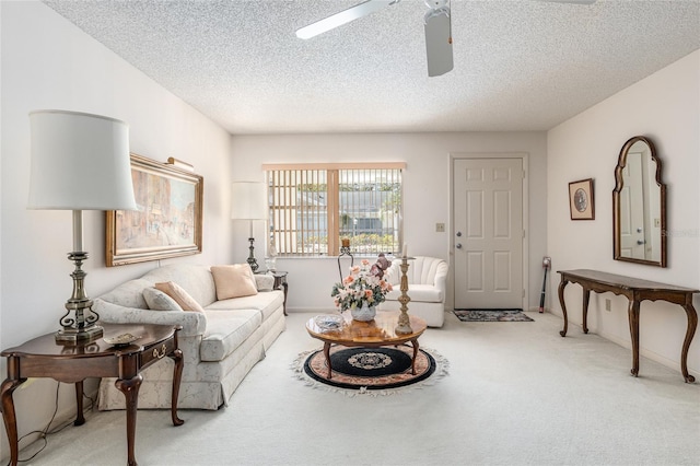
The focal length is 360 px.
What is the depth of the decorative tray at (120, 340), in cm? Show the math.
Edges: (108, 344), (140, 336)
True size ≈ 16.1 cm
Size in pixels = √((140 - 108)² + (344 - 336)²) = 33 px
Depth = focal length × true size / size in pixels = 360 × 16.1 / 33 = 175.6 cm
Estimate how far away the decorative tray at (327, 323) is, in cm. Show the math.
Edges: (314, 322), (344, 322)
True size ≈ 24.5 cm
Size in pixels = 344 - 314 = 30 px
Depth = focal length × true size / size in pixels = 360 × 24.5 / 30 = 294.0 cm
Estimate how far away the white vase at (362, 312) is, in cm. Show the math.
Edges: (350, 312), (376, 312)
True size ≈ 21.2 cm
Size in pixels = 376 - 350 = 26 px
Depth = focal length × true size / size in pixels = 360 × 21.2 / 26 = 293.5 cm
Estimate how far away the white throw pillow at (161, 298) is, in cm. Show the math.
Edges: (143, 289), (182, 310)
True size ≈ 30.4 cm
Size in pixels = √((182 - 143)² + (310 - 289)²) = 44 px
Depth = focal length × true size / size in pixels = 360 × 30.4 / 44 = 248.7 cm
